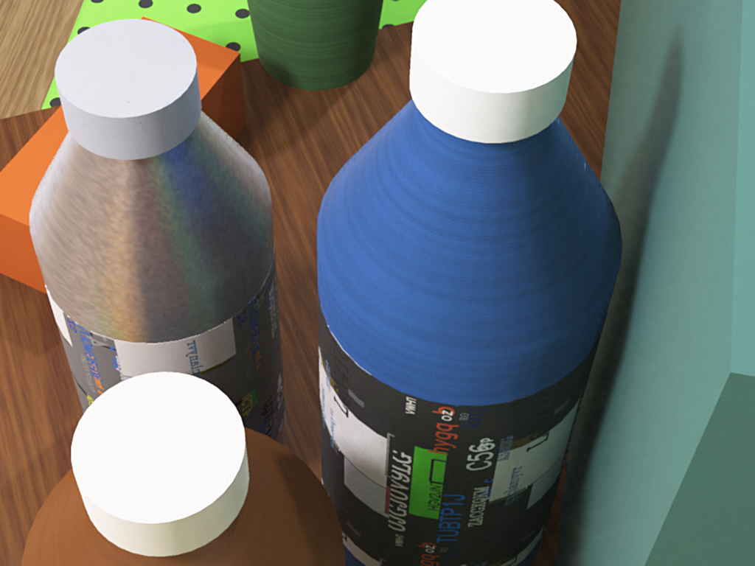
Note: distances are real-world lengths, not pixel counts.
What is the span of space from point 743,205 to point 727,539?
0.166ft

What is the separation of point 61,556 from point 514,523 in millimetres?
130

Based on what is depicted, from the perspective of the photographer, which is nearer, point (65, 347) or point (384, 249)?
point (384, 249)

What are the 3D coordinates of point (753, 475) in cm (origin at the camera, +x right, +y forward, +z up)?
(5.0, 17.5, -2.6)

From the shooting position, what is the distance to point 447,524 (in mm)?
325

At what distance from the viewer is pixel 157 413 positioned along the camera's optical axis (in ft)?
0.756

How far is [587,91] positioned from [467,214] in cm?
25.9

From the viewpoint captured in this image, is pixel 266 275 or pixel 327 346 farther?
pixel 266 275

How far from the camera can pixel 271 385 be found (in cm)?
36.0

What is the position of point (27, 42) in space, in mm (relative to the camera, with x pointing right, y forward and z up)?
(-427, 1589, 294)

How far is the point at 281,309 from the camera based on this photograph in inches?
16.96

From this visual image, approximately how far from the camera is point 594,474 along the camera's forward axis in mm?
306

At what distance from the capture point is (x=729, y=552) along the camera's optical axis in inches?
7.59

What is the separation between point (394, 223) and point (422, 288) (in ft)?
0.047

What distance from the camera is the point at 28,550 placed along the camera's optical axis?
0.261m

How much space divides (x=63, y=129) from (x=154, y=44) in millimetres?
155

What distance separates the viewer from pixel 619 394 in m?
0.280

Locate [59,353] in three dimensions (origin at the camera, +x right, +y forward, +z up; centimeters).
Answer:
(-10.2, 41.9, -2.3)

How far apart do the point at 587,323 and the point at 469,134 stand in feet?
0.182

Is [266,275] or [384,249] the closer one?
[384,249]

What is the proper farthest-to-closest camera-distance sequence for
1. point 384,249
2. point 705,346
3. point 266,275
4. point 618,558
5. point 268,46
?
1. point 268,46
2. point 266,275
3. point 384,249
4. point 618,558
5. point 705,346

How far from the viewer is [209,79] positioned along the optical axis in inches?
17.44

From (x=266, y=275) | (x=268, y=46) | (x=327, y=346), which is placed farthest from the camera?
(x=268, y=46)
